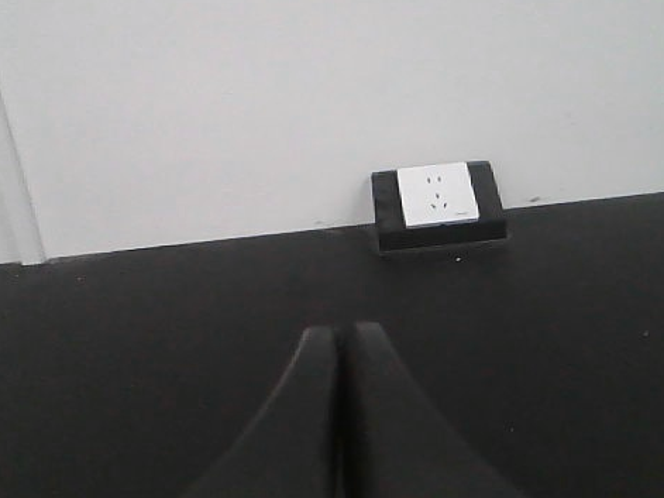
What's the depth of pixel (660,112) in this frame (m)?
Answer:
0.816 metres
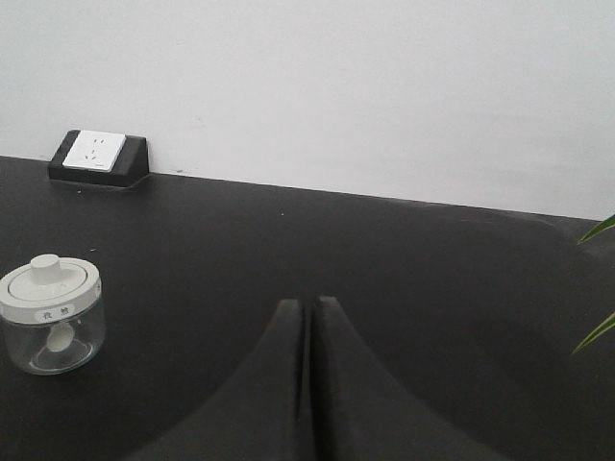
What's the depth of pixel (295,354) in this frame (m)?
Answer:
0.090 metres
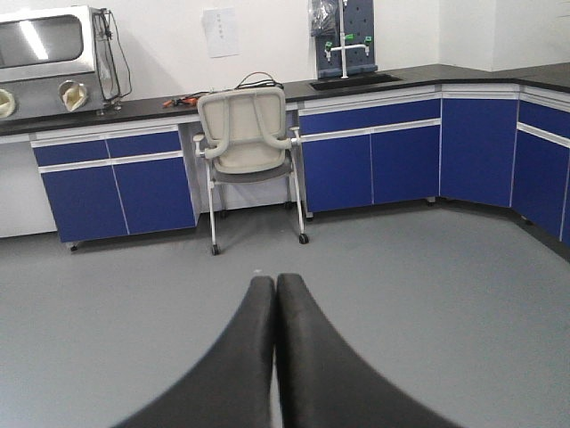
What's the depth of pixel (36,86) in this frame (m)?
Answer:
2.345 metres
